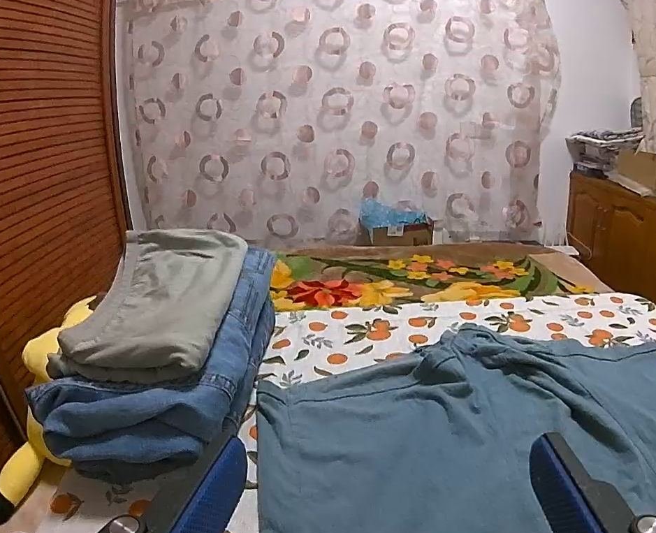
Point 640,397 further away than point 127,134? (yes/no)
no
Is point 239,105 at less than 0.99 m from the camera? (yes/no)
no
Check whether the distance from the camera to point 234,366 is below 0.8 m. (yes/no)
yes
